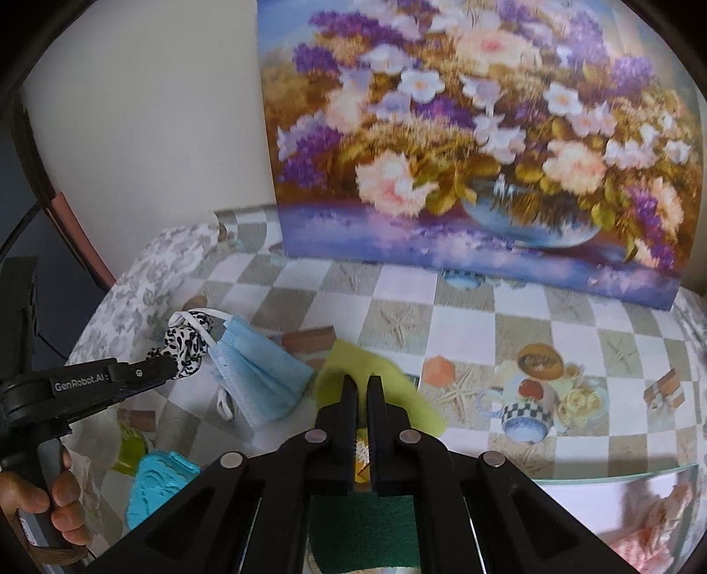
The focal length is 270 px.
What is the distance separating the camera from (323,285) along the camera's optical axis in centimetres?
32.6

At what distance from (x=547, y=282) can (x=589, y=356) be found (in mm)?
104

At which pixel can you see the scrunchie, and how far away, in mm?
(186, 345), 187 mm

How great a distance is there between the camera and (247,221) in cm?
41.7

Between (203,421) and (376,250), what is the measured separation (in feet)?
0.913

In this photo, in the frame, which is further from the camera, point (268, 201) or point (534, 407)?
point (268, 201)

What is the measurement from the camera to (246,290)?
345 mm

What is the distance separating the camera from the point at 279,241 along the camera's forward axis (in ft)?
1.324

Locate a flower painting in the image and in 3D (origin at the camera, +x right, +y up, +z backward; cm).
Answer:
(477,141), at (11.9, 16.8, -21.2)

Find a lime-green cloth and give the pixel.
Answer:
(393,398)

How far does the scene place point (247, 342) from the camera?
0.221 meters

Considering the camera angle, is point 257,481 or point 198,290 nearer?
point 257,481

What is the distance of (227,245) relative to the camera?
0.431 metres

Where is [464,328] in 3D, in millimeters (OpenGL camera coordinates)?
(106, -17, -257)

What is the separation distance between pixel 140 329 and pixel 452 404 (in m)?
0.459

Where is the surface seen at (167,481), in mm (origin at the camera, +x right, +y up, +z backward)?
(-124, -111, -118)

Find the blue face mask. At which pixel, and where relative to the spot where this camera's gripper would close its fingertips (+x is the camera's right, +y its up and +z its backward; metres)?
[256, 375], offset (-0.090, -0.021, -0.094)

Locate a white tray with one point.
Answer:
[619,499]

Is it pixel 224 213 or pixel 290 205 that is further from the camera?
pixel 224 213

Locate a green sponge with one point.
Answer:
[363, 526]

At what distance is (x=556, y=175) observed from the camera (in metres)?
0.198

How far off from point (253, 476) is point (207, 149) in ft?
1.748

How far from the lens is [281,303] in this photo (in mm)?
319
